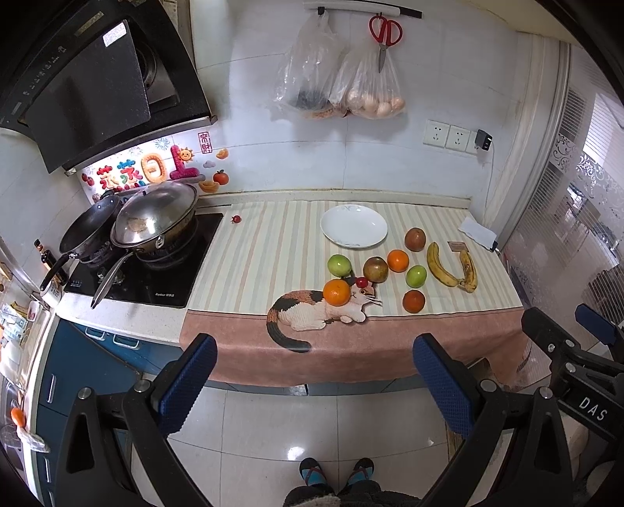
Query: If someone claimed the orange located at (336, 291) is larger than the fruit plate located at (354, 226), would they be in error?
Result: yes
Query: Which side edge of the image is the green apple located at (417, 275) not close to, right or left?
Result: left
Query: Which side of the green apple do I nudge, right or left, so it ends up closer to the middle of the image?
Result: right
